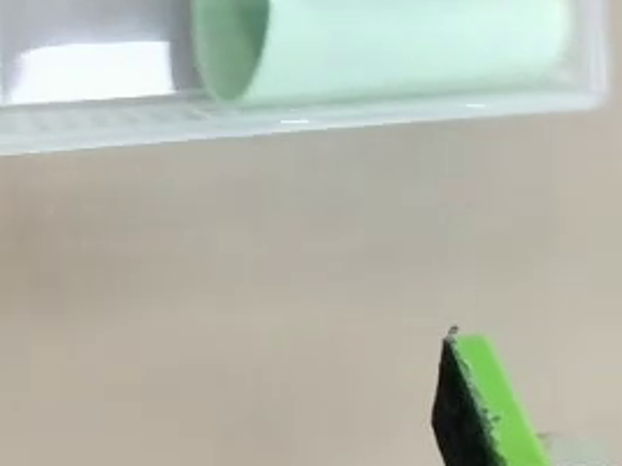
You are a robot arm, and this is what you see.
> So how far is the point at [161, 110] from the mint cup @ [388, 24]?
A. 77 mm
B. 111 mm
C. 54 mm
B. 111 mm
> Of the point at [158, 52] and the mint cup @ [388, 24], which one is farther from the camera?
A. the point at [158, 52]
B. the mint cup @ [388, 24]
A. the point at [158, 52]
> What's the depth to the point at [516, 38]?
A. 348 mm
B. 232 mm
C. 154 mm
A. 348 mm
